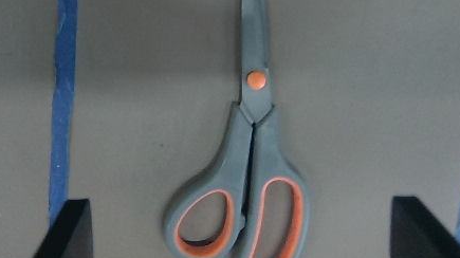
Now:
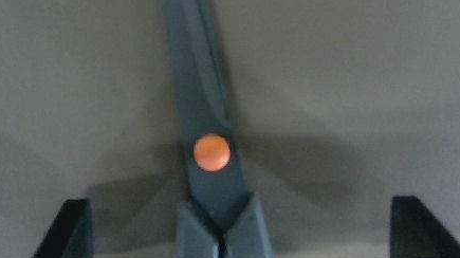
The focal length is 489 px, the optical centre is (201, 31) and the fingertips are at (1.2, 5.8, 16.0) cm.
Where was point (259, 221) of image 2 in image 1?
[277, 121]
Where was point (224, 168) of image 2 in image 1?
[262, 89]
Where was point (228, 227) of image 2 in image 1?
[259, 121]
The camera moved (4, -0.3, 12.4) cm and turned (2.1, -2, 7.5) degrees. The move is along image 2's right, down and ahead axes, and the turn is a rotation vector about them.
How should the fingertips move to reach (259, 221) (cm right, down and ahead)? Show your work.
Same point in image 1: (277, 121)
Lens distortion: small
With the camera's turn undone = (277, 121) rotated by (-2.1, 2, -7.5) degrees = (308, 128)
Disparity in y = 128 - 221 = -93 px
Pixels from centre = 128 - 31 = 97 px
Depth = (focal length * move down - pixels from centre * move ahead) / disparity = (489 * (-0.3) - 97 * 12.4) / (-93) = (-146.7 - 1202.8) / (-93) = -1349.5 / (-93) = 14.5 cm
Right of the camera = (x - centre x) * depth / focal length = (259 - 201) * 14.5 / 489 = 1.7 cm
Down from the camera = (y - centre y) * depth / focal length = (221 - 31) * 14.5 / 489 = 5.6 cm
From the fingertips = (right, down, depth) - fingertips = (1.7, 5.6, 14.5) - (1.2, 5.8, 16.0) = (0.5, -0.2, -1.5) cm
Between the fingers? yes
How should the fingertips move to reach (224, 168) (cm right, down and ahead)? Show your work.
Same point in image 1: (262, 89)
Lens distortion: small
With the camera's turn undone = (262, 89) rotated by (-2.1, 2, -7.5) degrees = (288, 98)
Disparity in y = 98 - 168 = -70 px
Pixels from centre = 98 - 31 = 67 px
Depth = (focal length * move down - pixels from centre * move ahead) / disparity = (489 * (-0.3) - 67 * 12.4) / (-70) = (-146.7 - 830.8) / (-70) = -977.5 / (-70) = 14.0 cm
Right of the camera = (x - centre x) * depth / focal length = (224 - 201) * 14.0 / 489 = 0.7 cm
Down from the camera = (y - centre y) * depth / focal length = (168 - 31) * 14.0 / 489 = 3.9 cm
From the fingertips = (right, down, depth) - fingertips = (0.7, 3.9, 14.0) - (1.2, 5.8, 16.0) = (-0.5, -1.9, -2.0) cm
Between the fingers? no
